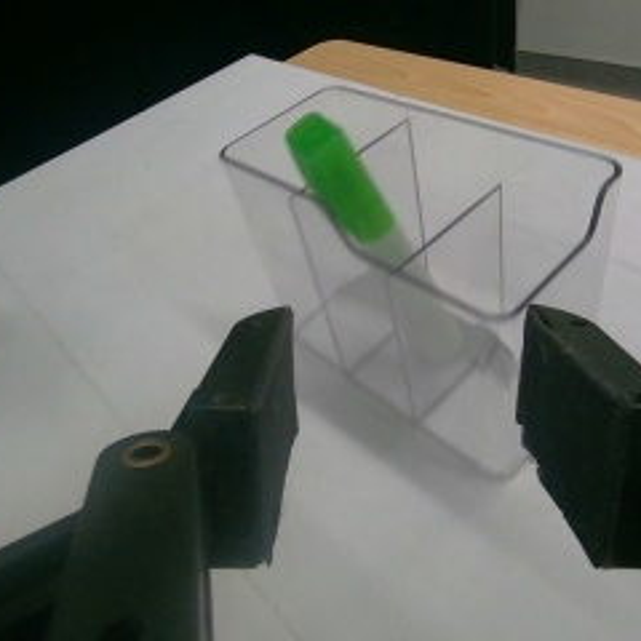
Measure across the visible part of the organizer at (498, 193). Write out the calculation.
Actual span ≈ 11.1 cm
Edges: (367, 388), (442, 112)
Span in pixels = √((442 − 367)² + (388 − 112)²) = 286 px
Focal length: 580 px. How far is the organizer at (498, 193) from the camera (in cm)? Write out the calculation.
Depth = focal length × actual span ÷ span in pixels = 580 × 11.1 ÷ 286 = 22.5 cm
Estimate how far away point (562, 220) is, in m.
0.196
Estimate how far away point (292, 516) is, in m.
0.217
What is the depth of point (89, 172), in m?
0.445
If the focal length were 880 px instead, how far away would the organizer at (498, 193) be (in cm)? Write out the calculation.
Depth = focal length × actual span ÷ span in pixels = 880 × 11.1 ÷ 286 = 34.2 cm
